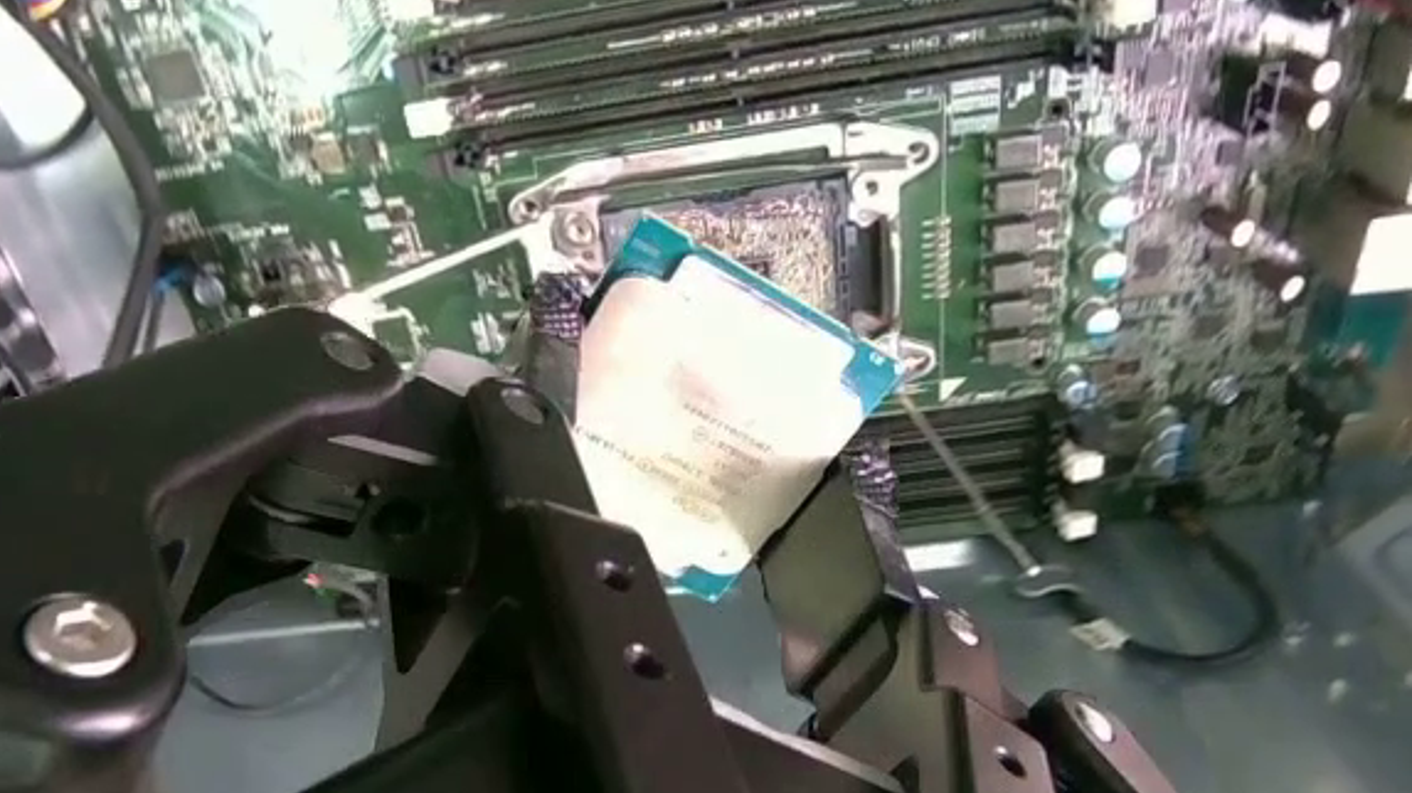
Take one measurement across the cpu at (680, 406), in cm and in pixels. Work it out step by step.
Physical span ≈ 4.3 cm
Edge pixels: (579, 343), (813, 489)
Apparent span = √((813 - 579)² + (489 - 343)²) = 276 px
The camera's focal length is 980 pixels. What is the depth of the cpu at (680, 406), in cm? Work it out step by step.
Distance = focal length · physical span / apparent span = 980 · 4.3 / 276 = 15.3 cm
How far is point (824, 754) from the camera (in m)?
0.09
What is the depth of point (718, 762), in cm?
7.1
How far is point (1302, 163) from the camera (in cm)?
22.8
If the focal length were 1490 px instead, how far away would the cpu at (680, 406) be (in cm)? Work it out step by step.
Distance = focal length · physical span / apparent span = 1490 · 4.3 / 276 = 23.2 cm
